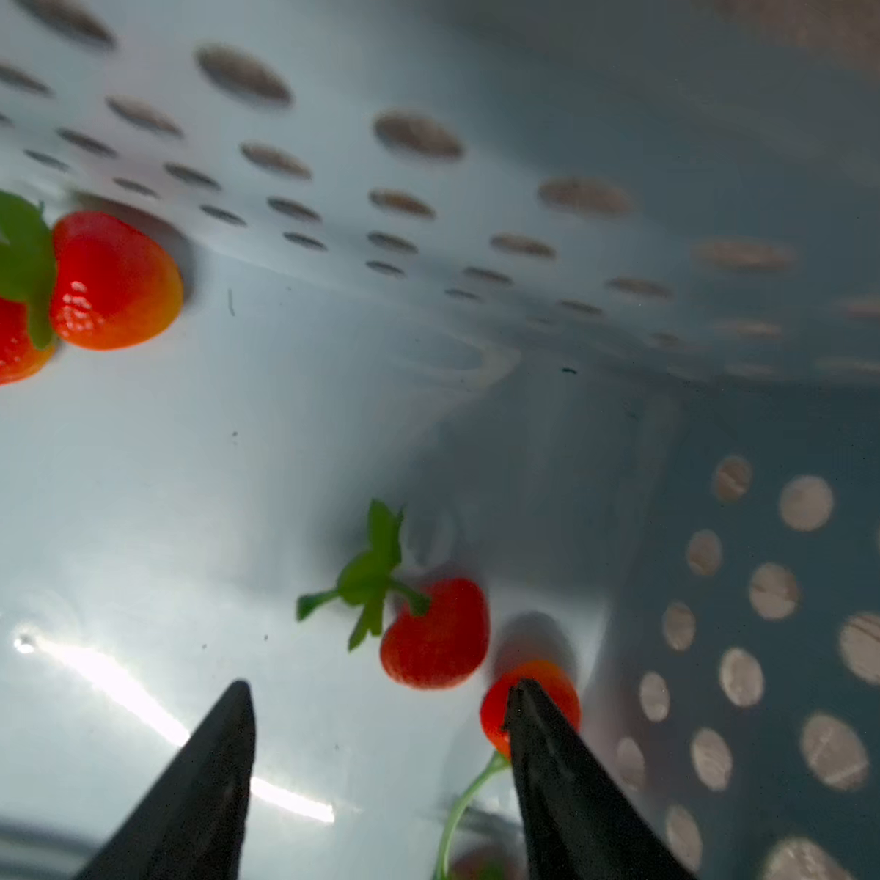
### Quick check: width of the strawberry at (435, 646)? Use cm.
1.8 centimeters.

### I'm curious how long the strawberry at (435, 646) is. Use cm.
2.8 centimeters.

